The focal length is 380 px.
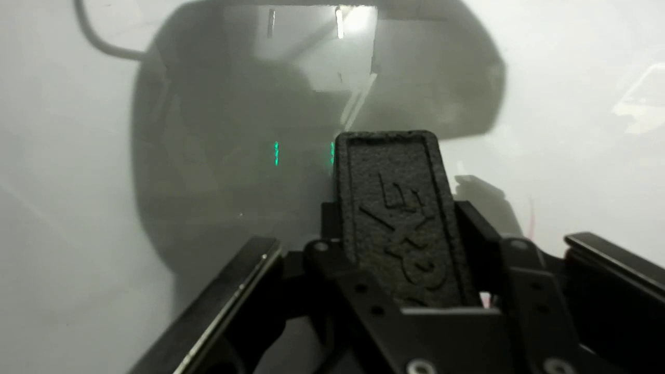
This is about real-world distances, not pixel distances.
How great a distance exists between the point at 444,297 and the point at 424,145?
0.07 meters

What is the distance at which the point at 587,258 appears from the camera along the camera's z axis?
0.12 metres

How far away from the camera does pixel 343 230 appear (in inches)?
5.79

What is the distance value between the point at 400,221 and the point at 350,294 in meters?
0.07

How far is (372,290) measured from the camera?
0.307 feet

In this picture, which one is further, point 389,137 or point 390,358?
point 389,137

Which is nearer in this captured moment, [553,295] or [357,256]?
[553,295]

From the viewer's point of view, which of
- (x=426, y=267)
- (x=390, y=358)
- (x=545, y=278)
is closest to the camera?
(x=390, y=358)

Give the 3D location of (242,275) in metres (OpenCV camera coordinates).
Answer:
(-0.025, 0.024, 0.105)

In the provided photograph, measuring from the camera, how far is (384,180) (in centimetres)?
16.5

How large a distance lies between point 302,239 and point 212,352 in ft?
0.34

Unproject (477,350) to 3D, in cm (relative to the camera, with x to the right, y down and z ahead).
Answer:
(3.2, 3.6, 8.3)

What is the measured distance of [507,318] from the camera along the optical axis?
9.2cm

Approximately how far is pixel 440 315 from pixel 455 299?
0.139 ft

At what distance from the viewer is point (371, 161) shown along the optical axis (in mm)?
172

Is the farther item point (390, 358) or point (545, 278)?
point (545, 278)

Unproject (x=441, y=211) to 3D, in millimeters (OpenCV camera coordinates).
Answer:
(44, 10, 154)

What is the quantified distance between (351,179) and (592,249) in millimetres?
89

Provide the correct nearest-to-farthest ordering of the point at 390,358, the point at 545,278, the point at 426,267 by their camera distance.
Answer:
1. the point at 390,358
2. the point at 545,278
3. the point at 426,267

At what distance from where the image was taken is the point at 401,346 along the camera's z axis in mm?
73

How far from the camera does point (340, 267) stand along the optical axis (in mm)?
106

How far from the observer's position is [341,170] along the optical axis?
16.5cm
